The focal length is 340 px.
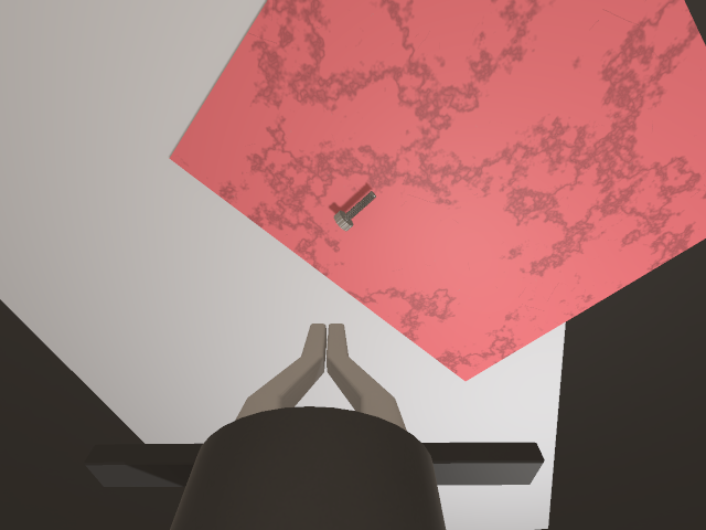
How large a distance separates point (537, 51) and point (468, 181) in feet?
0.438

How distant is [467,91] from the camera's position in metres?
0.339

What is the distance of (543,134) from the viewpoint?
0.359m

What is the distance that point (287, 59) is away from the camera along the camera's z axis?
1.076ft

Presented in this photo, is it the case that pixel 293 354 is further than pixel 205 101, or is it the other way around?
pixel 293 354

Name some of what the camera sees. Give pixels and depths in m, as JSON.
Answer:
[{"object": "bolt", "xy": [356, 209], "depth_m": 0.391}]

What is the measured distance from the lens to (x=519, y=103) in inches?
13.55

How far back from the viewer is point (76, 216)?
423 mm

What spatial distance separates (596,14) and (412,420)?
0.615m

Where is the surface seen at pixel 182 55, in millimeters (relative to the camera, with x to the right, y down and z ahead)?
(-167, -205, 330)

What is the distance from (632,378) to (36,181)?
2396 millimetres

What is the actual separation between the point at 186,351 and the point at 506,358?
513 millimetres

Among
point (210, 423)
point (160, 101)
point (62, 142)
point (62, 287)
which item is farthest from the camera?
point (210, 423)

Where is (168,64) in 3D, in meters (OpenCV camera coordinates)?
(-0.183, -0.198, 0.335)

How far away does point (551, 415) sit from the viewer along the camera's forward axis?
0.611 m

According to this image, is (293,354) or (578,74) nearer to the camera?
(578,74)

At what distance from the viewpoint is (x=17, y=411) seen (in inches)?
79.82

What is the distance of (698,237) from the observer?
419 mm
